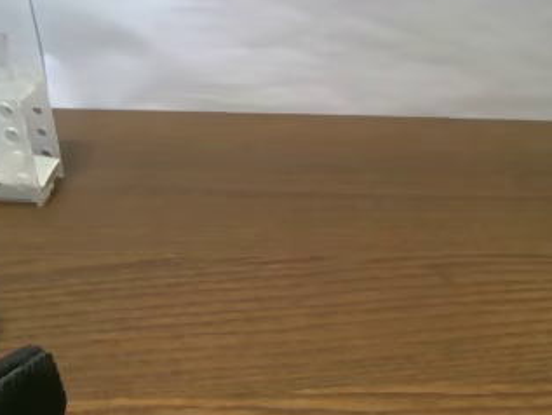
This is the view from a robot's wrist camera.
<question>Which of the spot at pixel (277, 25) and the spot at pixel (169, 412) is at the greater distance from the camera?</question>
<answer>spot at pixel (277, 25)</answer>
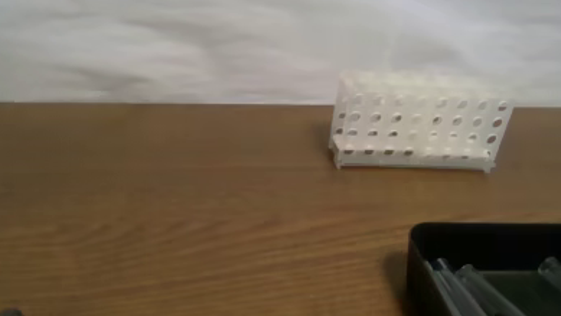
<question>Which of the spot at pixel (410, 62) and the spot at pixel (81, 25) is at the greater distance from the camera?</question>
<answer>spot at pixel (410, 62)</answer>
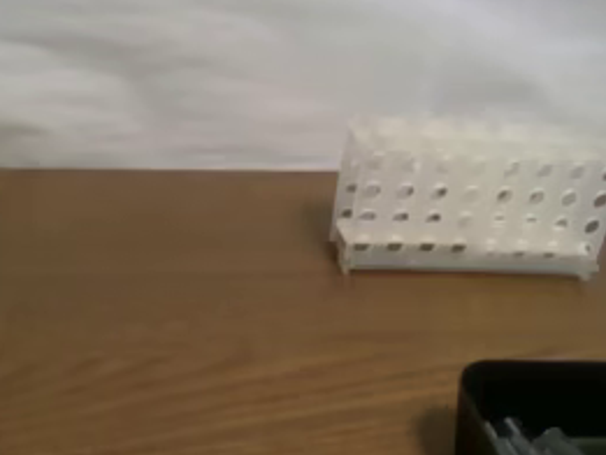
<question>Which of the spot at pixel (368, 439) and the spot at pixel (412, 203) is at the greater distance from the camera?</question>
<answer>spot at pixel (412, 203)</answer>
